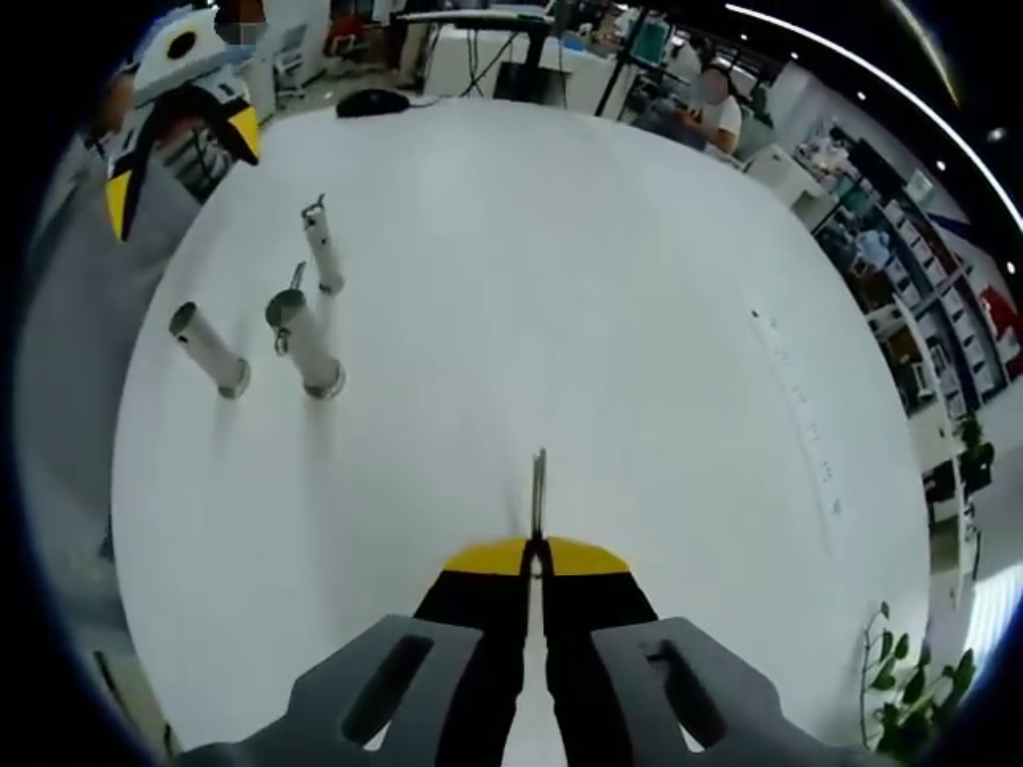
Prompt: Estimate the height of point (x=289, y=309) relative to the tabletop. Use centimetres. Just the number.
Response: 6.5

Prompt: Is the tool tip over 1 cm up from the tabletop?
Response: Yep.

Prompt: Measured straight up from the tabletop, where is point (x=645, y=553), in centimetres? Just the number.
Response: 0.0

